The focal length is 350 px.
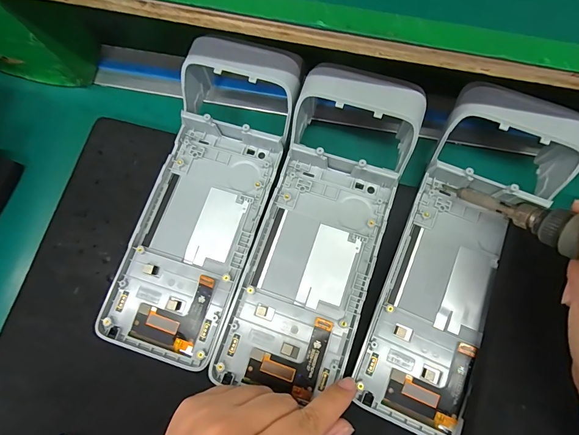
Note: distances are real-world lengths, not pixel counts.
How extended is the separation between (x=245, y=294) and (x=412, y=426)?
0.423 ft

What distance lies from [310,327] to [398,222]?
0.302ft

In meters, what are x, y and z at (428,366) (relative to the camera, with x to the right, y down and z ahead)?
(0.086, 0.093, 0.214)

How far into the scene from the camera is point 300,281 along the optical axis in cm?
23.0

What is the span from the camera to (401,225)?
237 mm

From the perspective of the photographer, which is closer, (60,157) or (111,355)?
(111,355)

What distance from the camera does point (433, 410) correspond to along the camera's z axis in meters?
0.208

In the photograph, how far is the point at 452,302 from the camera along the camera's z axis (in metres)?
0.225

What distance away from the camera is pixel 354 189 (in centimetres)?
24.6

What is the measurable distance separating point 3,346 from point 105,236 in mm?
96

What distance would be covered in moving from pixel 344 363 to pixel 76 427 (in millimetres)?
168

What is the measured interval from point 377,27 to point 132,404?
258mm

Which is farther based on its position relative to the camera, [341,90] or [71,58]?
[71,58]

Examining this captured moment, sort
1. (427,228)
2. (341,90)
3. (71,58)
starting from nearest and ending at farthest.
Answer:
(341,90) < (427,228) < (71,58)

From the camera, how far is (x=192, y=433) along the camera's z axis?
0.165m

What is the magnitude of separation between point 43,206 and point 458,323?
0.333 meters

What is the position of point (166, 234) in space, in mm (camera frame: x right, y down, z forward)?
(-87, 12, 243)

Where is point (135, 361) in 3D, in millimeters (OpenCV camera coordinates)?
(-98, 92, 221)

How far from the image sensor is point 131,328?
0.225 meters

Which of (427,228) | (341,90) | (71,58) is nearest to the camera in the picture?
(341,90)

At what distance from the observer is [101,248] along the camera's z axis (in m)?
0.245

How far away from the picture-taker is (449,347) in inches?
8.54
